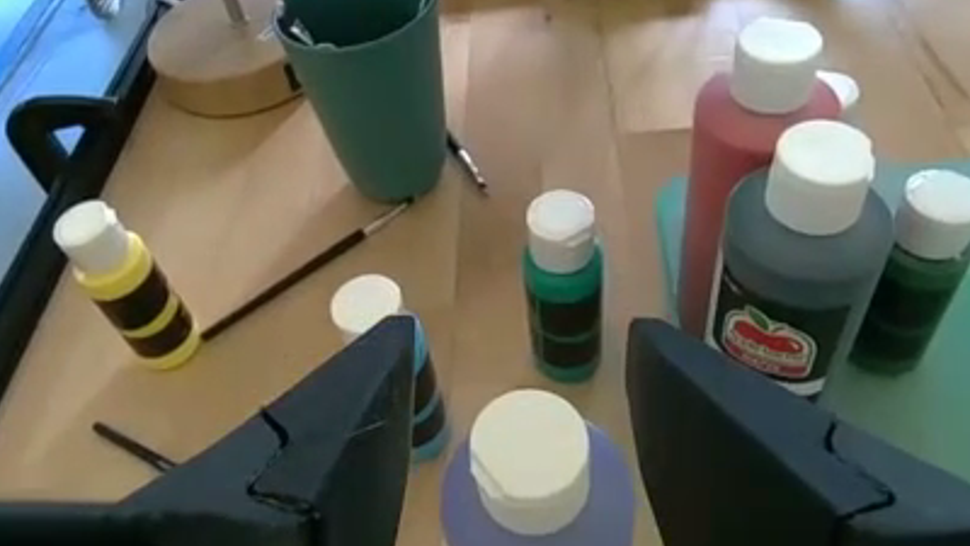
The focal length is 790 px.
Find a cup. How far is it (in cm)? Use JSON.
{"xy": [369, 76], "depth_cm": 38.5}
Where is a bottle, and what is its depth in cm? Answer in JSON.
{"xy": [529, 496], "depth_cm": 16.9}
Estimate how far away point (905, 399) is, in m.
0.338
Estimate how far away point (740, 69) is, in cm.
26.4
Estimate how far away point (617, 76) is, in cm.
51.8
